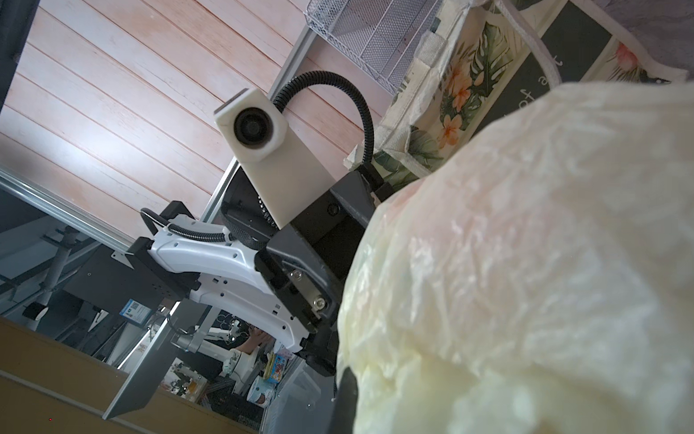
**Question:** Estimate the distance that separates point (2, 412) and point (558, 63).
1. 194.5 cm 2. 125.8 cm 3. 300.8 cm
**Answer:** 3.

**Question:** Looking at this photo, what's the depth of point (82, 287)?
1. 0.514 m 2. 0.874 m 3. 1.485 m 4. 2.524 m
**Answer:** 2.

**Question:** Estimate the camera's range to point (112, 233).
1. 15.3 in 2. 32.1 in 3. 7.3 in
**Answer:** 2.

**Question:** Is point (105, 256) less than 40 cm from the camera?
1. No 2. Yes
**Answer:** 1.

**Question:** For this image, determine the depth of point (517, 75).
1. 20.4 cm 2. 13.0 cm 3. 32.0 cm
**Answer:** 3.

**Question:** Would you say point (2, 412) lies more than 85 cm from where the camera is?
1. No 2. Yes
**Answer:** 2.

